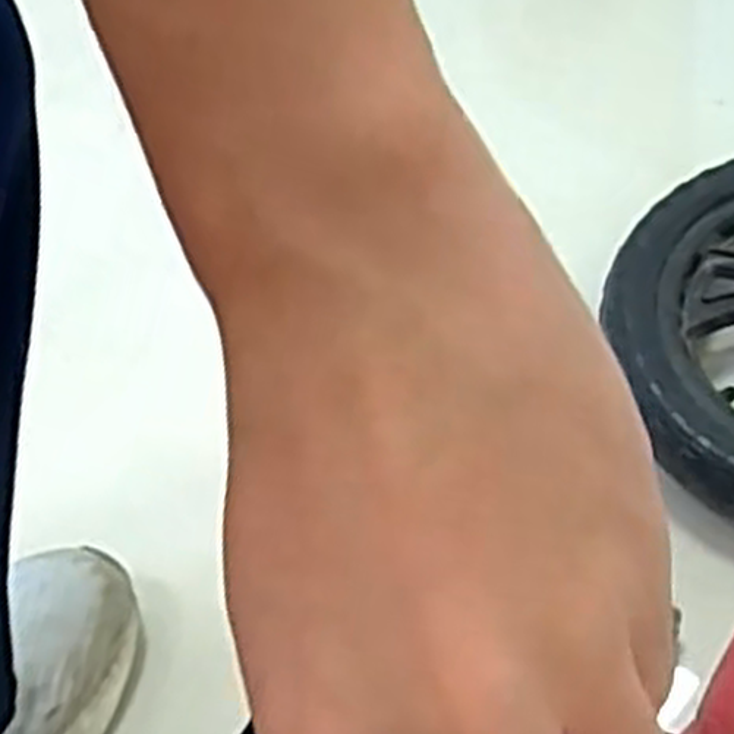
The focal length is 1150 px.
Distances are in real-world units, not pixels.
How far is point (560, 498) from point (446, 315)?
0.034 metres

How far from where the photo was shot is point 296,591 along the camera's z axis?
18.6cm

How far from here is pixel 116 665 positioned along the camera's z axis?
0.603 m

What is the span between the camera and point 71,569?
610 millimetres

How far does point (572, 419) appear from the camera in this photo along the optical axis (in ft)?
0.615

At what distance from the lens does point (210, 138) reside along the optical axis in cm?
18.6

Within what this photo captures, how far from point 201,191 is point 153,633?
490 mm

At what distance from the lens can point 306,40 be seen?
17.7 centimetres

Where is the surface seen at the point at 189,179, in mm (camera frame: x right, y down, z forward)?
(-28, -31, 194)

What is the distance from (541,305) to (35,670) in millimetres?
446

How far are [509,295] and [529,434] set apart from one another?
0.89 inches

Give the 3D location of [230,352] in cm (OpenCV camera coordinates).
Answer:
(-2.2, -0.3, 19.7)

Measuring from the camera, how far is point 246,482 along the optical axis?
0.195m

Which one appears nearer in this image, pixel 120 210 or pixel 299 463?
pixel 299 463

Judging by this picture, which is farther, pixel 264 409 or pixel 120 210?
pixel 120 210

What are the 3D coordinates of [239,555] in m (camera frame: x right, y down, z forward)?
(-0.020, 0.030, 0.196)

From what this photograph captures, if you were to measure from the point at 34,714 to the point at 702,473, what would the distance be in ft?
1.075

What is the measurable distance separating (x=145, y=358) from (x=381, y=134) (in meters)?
0.618

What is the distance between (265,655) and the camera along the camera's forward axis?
0.621 feet

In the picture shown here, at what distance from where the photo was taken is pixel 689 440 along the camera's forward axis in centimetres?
57.1
